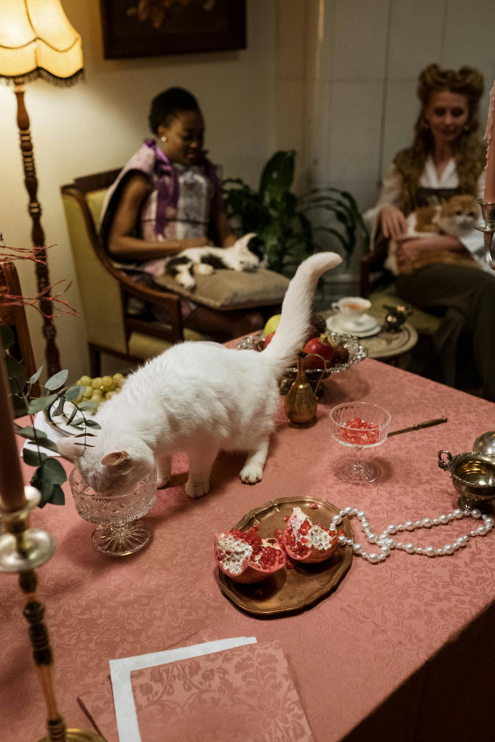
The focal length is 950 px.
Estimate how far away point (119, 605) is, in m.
1.306
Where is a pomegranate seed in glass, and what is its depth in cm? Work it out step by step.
Pixel: (358, 438)
Opposite edges: (356, 484), (361, 402)
Size in the image = sqrt((361 - 356)**2 + (484 - 402)**2) = 82 px
True size ~ 13.3 cm
Depth = focal length * true size / size in the image = 950 * 13.3 / 82 = 154.1 cm
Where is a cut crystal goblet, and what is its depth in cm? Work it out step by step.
Pixel: (116, 514)
Opposite edges: (70, 489), (149, 532)
Size in the image = sqrt((149 - 70)**2 + (532 - 489)**2) = 90 px
True size ~ 13.0 cm
Depth = focal length * true size / size in the image = 950 * 13.0 / 90 = 137.2 cm
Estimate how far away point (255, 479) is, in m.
1.519
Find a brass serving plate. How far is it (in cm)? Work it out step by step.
Pixel: (298, 577)
Opposite edges: (255, 613), (329, 503)
Size in the image = sqrt((329 - 255)**2 + (613 - 503)**2) = 133 px
True size ~ 18.6 cm
Depth = focal length * true size / size in the image = 950 * 18.6 / 133 = 132.9 cm
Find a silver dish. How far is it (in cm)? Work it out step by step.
Pixel: (315, 374)
Opposite edges: (237, 349), (366, 358)
Size in the image = sqrt((366 - 237)**2 + (358 - 349)**2) = 129 px
True size ~ 24.3 cm
Depth = focal length * true size / size in the image = 950 * 24.3 / 129 = 179.0 cm
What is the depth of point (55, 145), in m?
2.527
